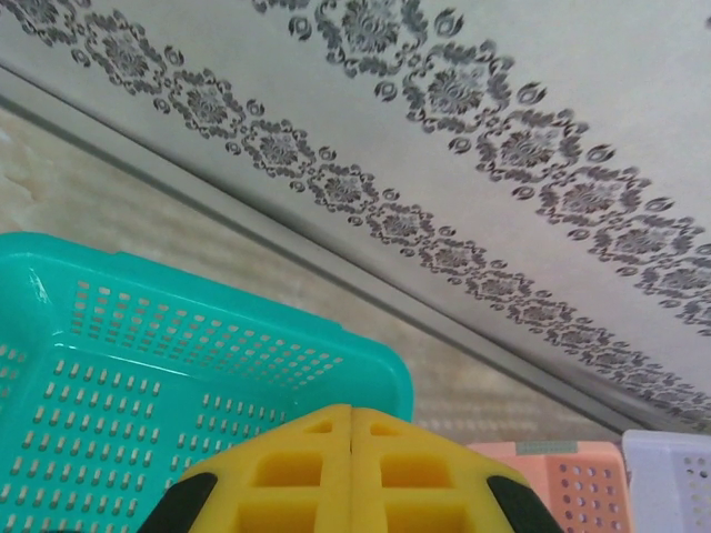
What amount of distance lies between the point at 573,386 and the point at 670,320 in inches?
8.57

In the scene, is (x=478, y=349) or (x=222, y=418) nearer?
(x=222, y=418)

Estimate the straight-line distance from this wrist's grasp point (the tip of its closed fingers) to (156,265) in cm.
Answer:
18.3

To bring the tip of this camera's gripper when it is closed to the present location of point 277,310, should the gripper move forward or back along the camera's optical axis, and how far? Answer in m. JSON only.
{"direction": "forward", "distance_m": 0.171}

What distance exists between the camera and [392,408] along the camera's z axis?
29.0cm

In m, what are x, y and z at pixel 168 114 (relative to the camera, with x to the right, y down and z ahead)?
(-0.139, -0.120, 0.336)

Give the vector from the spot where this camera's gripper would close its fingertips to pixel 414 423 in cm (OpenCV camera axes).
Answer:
(6.3, 11.2, 32.3)

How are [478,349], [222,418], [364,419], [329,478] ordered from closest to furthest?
[329,478], [364,419], [222,418], [478,349]

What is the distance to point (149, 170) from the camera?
36.9cm

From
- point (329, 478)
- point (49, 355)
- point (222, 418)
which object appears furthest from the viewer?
point (222, 418)

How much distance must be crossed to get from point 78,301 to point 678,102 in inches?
13.30

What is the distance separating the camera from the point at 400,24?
22.3 cm

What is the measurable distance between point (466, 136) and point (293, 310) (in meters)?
0.153

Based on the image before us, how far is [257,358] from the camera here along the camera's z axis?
302 mm

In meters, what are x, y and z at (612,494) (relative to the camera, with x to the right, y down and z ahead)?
(0.254, 0.215, 0.414)

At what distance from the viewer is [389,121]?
280 millimetres

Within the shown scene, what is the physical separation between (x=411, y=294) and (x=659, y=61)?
31.3 cm

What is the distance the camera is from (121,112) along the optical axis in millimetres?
350

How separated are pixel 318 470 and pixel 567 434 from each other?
1.765 feet

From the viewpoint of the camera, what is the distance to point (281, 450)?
0.237ft

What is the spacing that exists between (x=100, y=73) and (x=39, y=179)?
0.089 meters

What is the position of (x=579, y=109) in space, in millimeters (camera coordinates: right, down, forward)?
(125, -87, 234)

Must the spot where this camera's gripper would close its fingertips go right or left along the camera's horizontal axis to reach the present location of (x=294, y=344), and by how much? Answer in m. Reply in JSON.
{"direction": "left", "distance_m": 0.035}

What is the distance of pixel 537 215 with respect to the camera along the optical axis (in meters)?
0.317

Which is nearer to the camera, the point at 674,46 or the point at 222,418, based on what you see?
the point at 674,46

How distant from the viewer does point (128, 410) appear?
0.298 m
